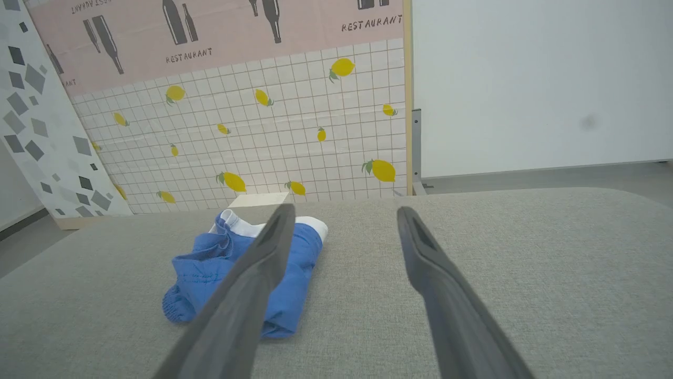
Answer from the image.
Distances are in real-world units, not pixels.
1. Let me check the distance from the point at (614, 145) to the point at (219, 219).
around 136 centimetres
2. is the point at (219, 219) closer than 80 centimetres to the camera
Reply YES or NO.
YES
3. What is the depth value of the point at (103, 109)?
around 95 centimetres
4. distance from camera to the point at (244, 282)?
around 7 centimetres
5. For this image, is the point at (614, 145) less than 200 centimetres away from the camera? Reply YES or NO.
YES
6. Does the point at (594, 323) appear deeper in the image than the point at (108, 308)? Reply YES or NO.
NO
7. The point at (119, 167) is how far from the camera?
around 107 centimetres
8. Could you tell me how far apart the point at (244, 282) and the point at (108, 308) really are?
around 34 centimetres
